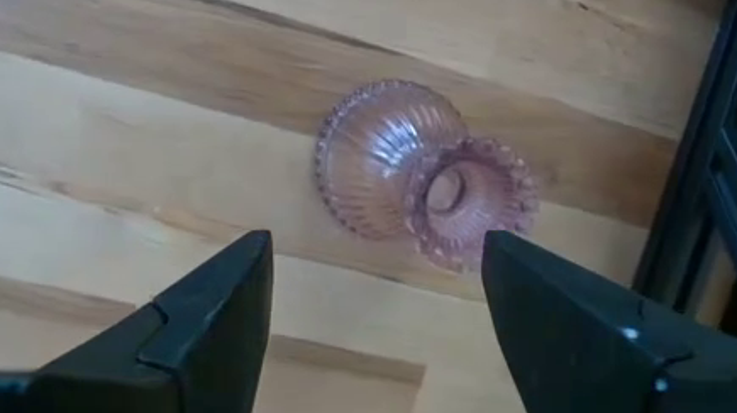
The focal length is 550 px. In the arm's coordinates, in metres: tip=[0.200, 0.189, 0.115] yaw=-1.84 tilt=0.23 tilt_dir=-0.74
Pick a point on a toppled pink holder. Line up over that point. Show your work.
Toppled pink holder: pixel (424, 178)
Where the gripper would land: (329, 153)
Offset right in the image ≈ 0.022 m
Offset up in the image ≈ 0.003 m
Image right, in the arm's axes = (cos(yaw), sin(yaw)) = (cos(-1.84), sin(-1.84)) = (-0.266, -0.964)
Image up, in the arm's axes = (-sin(yaw), cos(yaw)) = (0.964, -0.266)
Move = offset right * image right + offset up * image up = 0.022 * (-0.266, -0.964) + 0.003 * (0.964, -0.266) = (-0.003, -0.022) m
Goal = tip + move = (0.200, 0.189) + (-0.003, -0.022) = (0.197, 0.167) m
Distance to move = sqrt((-0.003)^2 + (-0.022)^2) = 0.022 m
Already lined up (within 0.02 m)? 0.022 >= 0.02, so no
